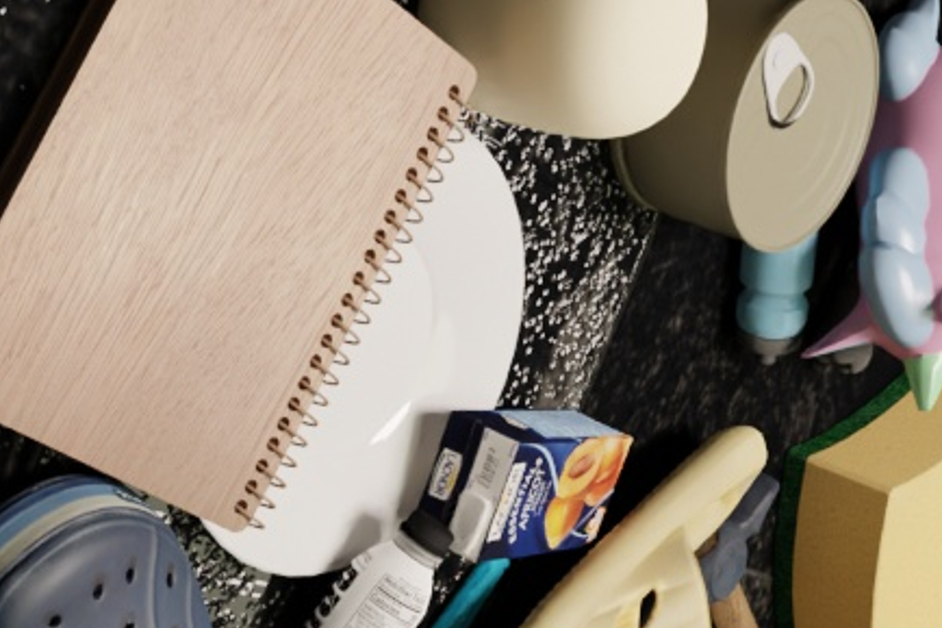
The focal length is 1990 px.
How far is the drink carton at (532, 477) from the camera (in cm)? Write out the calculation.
Opposite edges: (423, 486), (617, 485)
True span: about 9.3 cm
Span in the image = sqrt((617 - 423)^2 + (486 - 485)^2) = 194 px
Depth = focal length * true span / span in the image = 1990 * 9.3 / 194 = 95.4 cm
